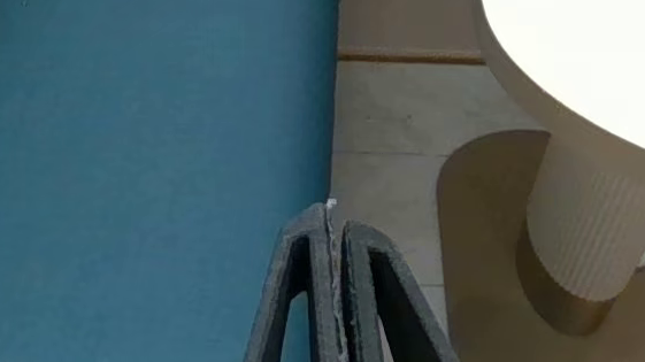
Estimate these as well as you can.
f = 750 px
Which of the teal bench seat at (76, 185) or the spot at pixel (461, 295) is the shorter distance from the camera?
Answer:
the teal bench seat at (76, 185)
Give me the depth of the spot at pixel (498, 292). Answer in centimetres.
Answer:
128.0 centimetres
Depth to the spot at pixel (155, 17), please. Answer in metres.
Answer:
0.981 metres
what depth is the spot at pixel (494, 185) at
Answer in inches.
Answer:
57.9 inches
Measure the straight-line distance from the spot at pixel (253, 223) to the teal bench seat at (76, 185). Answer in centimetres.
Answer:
19.0 centimetres
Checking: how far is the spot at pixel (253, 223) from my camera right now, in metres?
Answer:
0.713 metres
